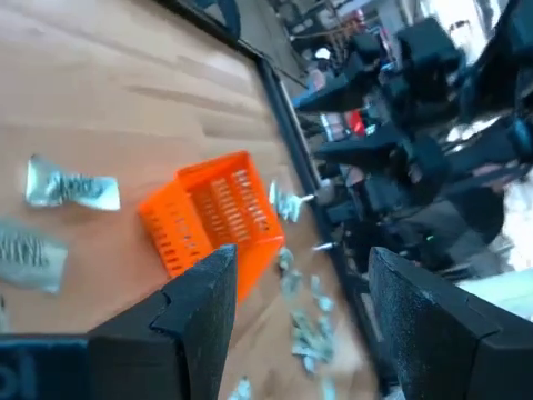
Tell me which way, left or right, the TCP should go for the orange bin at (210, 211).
left
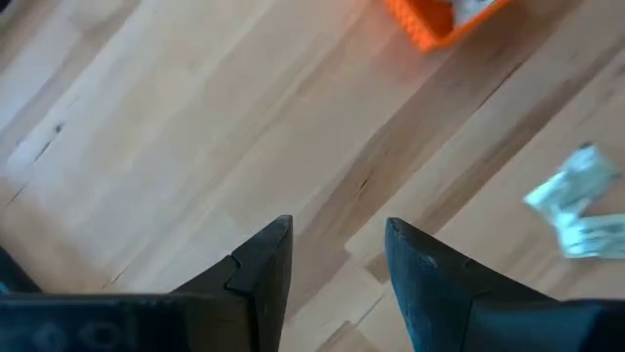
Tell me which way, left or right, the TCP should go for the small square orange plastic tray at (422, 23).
right
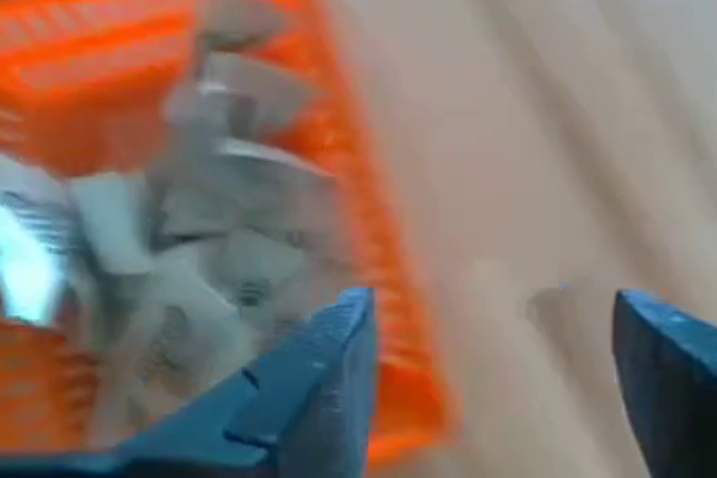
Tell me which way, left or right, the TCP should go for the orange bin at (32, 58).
left
